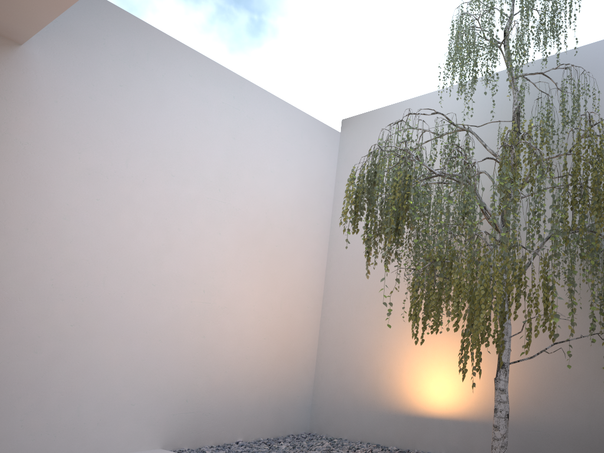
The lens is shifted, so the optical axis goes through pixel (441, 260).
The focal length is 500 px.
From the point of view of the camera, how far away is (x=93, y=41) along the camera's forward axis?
11.5ft

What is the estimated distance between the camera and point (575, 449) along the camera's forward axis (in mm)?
3536

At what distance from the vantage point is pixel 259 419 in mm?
4484

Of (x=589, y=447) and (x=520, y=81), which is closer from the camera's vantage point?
(x=589, y=447)

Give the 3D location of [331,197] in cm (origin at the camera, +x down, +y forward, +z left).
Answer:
(-68, 541, 121)

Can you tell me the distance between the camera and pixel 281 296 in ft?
15.6

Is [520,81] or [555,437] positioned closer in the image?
[555,437]

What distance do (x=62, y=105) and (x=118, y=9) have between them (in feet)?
2.93

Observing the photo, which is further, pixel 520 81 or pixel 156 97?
pixel 520 81

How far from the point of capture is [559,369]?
371cm

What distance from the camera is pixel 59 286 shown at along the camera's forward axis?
326cm

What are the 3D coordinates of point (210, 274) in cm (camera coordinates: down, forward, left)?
(12, 416, 194)

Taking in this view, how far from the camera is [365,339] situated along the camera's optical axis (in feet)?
15.7

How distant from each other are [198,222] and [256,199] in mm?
628

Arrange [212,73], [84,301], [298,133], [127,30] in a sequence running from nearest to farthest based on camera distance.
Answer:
[84,301]
[127,30]
[212,73]
[298,133]

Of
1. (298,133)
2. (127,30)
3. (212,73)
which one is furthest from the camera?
(298,133)

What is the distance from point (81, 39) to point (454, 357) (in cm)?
364

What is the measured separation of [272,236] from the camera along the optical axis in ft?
15.5

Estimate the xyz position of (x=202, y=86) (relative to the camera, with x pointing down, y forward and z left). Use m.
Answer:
(-1.47, 4.19, 2.05)

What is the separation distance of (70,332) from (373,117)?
11.0 ft

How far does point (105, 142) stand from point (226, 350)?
6.08 feet

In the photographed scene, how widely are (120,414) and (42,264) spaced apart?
1.16 m

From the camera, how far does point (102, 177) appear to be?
11.5 feet
